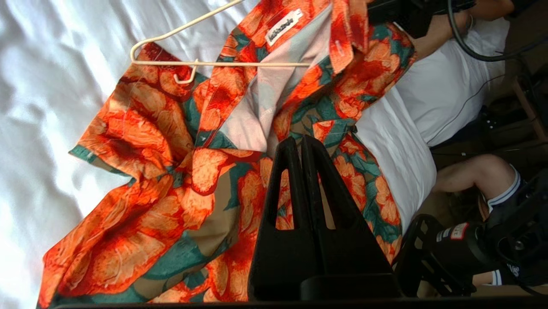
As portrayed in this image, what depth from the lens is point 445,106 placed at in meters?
1.092

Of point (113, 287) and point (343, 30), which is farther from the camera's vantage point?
point (343, 30)

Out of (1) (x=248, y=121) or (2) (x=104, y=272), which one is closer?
(2) (x=104, y=272)

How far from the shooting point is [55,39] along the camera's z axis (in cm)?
25.9

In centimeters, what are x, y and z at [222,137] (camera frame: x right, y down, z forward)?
(-5.2, -2.1, 28.8)

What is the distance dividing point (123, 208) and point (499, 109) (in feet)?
4.547

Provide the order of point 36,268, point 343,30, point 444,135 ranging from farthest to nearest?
1. point 444,135
2. point 343,30
3. point 36,268

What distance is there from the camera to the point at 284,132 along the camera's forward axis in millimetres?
356

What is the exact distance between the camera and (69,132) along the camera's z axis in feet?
0.791

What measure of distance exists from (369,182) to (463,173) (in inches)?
44.10

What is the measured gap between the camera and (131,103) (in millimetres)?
270

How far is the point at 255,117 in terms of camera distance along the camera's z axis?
30.7 centimetres

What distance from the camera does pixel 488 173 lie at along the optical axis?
4.056 feet

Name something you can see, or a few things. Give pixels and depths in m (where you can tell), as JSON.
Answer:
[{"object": "hanger", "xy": [213, 63]}, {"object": "shirt", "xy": [150, 193], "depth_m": 0.239}]

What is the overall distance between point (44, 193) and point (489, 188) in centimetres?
154.2

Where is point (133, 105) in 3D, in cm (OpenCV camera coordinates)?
(-13.5, -5.0, 26.9)

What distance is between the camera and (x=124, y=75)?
0.931ft

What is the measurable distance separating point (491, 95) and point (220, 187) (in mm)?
1340
